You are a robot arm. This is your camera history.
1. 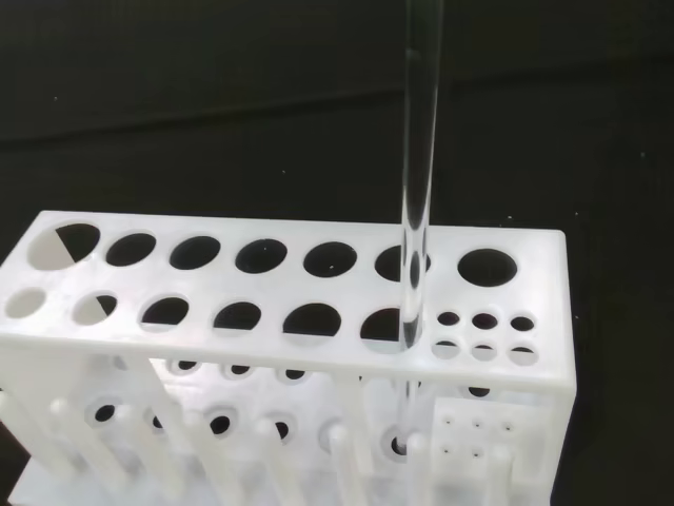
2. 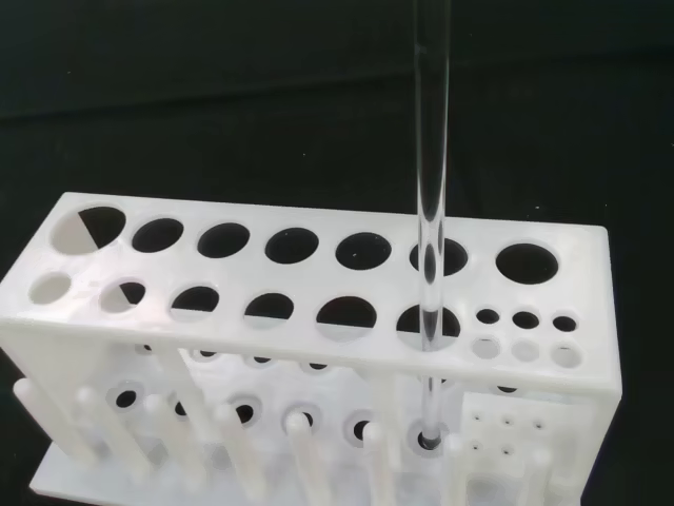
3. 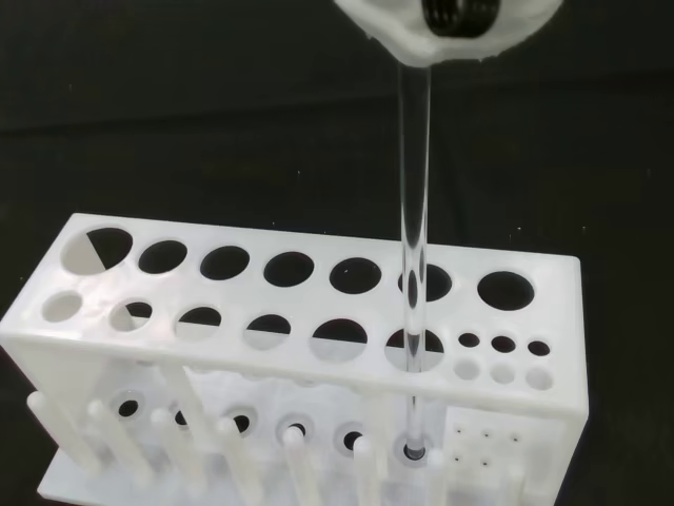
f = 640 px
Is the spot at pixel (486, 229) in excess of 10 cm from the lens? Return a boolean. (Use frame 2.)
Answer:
true
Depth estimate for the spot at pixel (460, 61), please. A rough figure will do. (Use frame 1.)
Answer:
Close to 51 cm.
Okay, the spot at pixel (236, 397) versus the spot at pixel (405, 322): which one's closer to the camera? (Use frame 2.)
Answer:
the spot at pixel (405, 322)
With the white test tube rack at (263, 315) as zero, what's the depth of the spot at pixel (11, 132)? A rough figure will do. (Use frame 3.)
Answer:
Estimated 25 cm.
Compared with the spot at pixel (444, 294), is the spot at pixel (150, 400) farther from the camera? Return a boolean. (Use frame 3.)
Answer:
true
